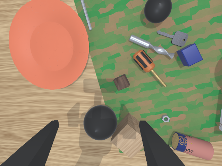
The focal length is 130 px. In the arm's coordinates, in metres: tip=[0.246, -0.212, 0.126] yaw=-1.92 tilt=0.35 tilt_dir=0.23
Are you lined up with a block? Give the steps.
Block: pixel (121, 82)
Spot straight below the gripper: (117, 90)
Offset right in the image ~ 0.011 m
Offset up in the image ~ 0.022 m
Image right, in the arm's axes = (cos(yaw), sin(yaw)) = (cos(-1.92), sin(-1.92)) = (-0.342, -0.940)
Image up, in the arm's axes = (-sin(yaw), cos(yaw)) = (0.940, -0.342)
Move = offset right * image right + offset up * image up = 0.011 * (-0.342, -0.940) + 0.022 * (0.940, -0.342) = (0.017, -0.018) m
New position = tip + move = (0.246, -0.212) + (0.017, -0.018) = (0.263, -0.230) m
Distance to move = sqrt(0.017**2 + (-0.018)**2) = 0.025 m
Lined up (within 0.02 m)? 0.025 >= 0.02, so no
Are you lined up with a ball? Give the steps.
Ball: pixel (100, 122)
Spot straight below the gripper: (117, 90)
Offset right in the image ~ -0.019 m
Offset up in the image ~ -0.043 m
Image right, in the arm's axes = (cos(yaw), sin(yaw)) = (cos(-1.92), sin(-1.92)) = (-0.342, -0.940)
Image up, in the arm's axes = (-sin(yaw), cos(yaw)) = (0.940, -0.342)
Move = offset right * image right + offset up * image up = -0.019 * (-0.342, -0.940) + (-0.043) * (0.940, -0.342) = (-0.034, 0.033) m
New position = tip + move = (0.246, -0.212) + (-0.034, 0.033) = (0.212, -0.179) m
Distance to move = sqrt((-0.034)**2 + 0.033**2) = 0.047 m
Lined up (within 0.02 m)? 0.047 >= 0.02, so no
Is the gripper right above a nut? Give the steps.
Nut: pixel (166, 120)
Spot straight below the gripper: (117, 90)
Offset right in the image ~ 0.103 m
Offset up in the image ~ -0.055 m
Image right, in the arm's axes = (cos(yaw), sin(yaw)) = (cos(-1.92), sin(-1.92)) = (-0.342, -0.940)
Image up, in the arm's axes = (-sin(yaw), cos(yaw)) = (0.940, -0.342)
Move = offset right * image right + offset up * image up = 0.103 * (-0.342, -0.940) + (-0.055) * (0.940, -0.342) = (-0.087, -0.078) m
New position = tip + move = (0.246, -0.212) + (-0.087, -0.078) = (0.159, -0.290) m
Distance to move = sqrt((-0.087)**2 + (-0.078)**2) = 0.117 m
Lined up (within 0.02 m)? 0.117 >= 0.02, so no
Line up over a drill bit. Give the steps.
Drill bit: pixel (150, 45)
Spot straight below the gripper: (117, 90)
Offset right in the image ~ 0.060 m
Offset up in the image ~ 0.091 m
Image right, in the arm's axes = (cos(yaw), sin(yaw)) = (cos(-1.92), sin(-1.92)) = (-0.342, -0.940)
Image up, in the arm's axes = (-sin(yaw), cos(yaw)) = (0.940, -0.342)
Move = offset right * image right + offset up * image up = 0.060 * (-0.342, -0.940) + 0.091 * (0.940, -0.342) = (0.065, -0.088) m
New position = tip + move = (0.246, -0.212) + (0.065, -0.088) = (0.311, -0.300) m
Distance to move = sqrt(0.065**2 + (-0.088)**2) = 0.109 m
Lined up to begin with (within 0.02 m)? 0.109 >= 0.02, so no
